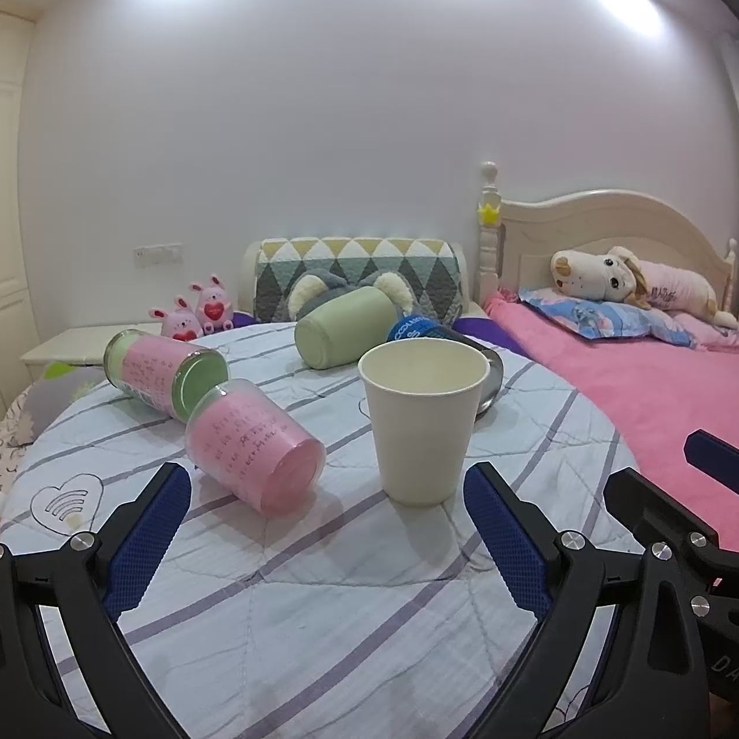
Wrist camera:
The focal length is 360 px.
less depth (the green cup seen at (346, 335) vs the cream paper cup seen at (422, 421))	The cream paper cup
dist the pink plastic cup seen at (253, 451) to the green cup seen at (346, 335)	216 millimetres
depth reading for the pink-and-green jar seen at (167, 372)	267 millimetres
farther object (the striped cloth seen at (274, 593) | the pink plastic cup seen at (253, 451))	The pink plastic cup
